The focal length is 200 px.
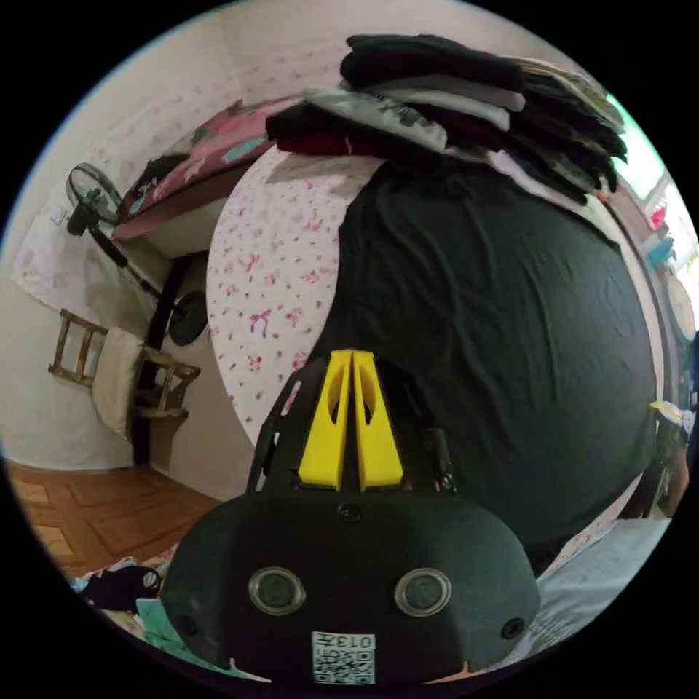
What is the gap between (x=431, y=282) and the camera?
18.4 centimetres

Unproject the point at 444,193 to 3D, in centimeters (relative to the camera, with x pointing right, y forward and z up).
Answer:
(12.8, 21.6, 22.2)

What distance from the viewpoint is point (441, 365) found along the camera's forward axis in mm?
164

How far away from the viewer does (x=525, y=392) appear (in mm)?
152

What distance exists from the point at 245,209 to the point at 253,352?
0.790 ft

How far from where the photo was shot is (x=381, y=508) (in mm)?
46

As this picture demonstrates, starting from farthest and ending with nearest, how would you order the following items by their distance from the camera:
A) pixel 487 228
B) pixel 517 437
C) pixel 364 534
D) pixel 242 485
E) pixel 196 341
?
pixel 196 341 → pixel 242 485 → pixel 487 228 → pixel 517 437 → pixel 364 534

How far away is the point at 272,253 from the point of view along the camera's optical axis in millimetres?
213

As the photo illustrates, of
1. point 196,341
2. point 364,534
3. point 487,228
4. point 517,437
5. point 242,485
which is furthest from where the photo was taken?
point 196,341

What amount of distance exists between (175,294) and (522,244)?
5.802 feet

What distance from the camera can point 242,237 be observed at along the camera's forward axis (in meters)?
0.226

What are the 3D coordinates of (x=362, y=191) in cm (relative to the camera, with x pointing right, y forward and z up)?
(1.4, 22.5, 21.6)

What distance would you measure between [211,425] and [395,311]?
45.74 inches

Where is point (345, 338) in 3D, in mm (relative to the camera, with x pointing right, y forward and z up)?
(-6, 176, 12)

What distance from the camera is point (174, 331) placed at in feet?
3.391

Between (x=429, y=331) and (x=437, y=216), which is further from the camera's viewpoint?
(x=437, y=216)

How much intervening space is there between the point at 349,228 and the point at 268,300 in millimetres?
121

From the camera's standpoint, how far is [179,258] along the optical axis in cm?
103.7

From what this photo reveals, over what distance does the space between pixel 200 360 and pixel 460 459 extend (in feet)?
4.279

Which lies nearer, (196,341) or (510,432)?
(510,432)

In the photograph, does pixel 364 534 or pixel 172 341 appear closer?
pixel 364 534

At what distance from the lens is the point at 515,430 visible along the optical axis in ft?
0.472

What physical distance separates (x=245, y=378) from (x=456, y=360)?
0.192m
